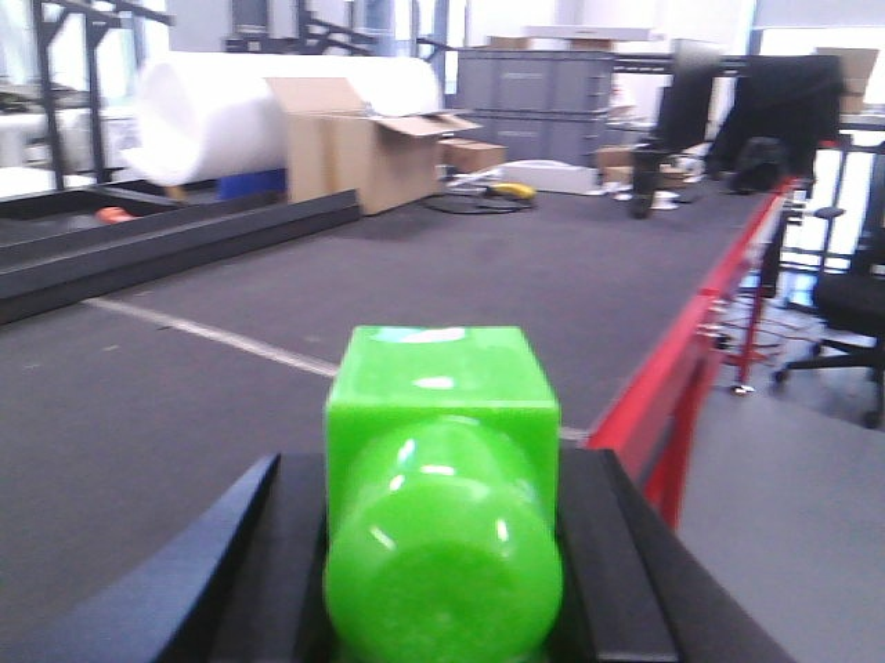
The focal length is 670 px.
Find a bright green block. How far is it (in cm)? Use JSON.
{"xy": [444, 569], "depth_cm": 8.1}
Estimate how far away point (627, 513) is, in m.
0.10
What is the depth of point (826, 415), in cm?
338.7
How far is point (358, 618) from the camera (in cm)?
8.2
